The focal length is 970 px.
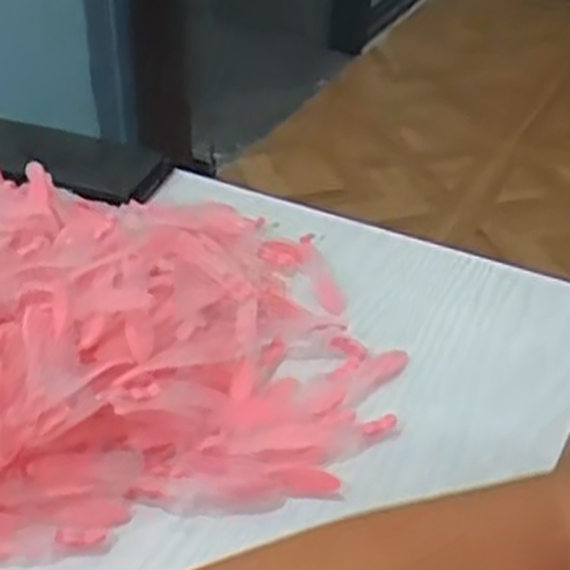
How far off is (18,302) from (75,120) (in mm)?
2044

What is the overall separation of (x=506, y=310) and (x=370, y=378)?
0.437 ft

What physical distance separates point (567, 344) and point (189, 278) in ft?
0.787

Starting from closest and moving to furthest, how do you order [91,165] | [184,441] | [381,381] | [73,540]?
[73,540], [184,441], [381,381], [91,165]

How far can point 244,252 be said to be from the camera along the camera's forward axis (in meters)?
0.654

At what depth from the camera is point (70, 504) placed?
18.02 inches

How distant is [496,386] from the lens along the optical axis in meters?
0.566

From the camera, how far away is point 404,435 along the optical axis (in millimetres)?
518

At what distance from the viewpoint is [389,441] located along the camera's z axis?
0.514 m

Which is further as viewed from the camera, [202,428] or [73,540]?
[202,428]

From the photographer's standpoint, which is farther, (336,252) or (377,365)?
(336,252)

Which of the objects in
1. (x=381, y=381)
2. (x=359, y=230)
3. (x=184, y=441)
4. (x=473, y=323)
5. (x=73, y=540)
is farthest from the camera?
(x=359, y=230)

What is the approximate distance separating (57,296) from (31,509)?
120mm

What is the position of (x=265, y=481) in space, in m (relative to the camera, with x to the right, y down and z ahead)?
(-0.010, 0.098, 0.476)

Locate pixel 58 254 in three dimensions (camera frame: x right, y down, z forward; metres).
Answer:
(-0.133, -0.018, 0.569)

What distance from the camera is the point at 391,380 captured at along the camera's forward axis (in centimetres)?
55.6

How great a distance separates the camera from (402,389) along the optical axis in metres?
0.553

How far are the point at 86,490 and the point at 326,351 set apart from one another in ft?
0.577

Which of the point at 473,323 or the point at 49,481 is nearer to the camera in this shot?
the point at 49,481

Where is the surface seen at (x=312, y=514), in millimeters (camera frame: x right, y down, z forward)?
(14, 114, 473)

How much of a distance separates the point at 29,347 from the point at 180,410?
0.268ft

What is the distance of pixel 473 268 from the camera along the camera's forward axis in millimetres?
675

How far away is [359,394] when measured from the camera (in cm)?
54.2
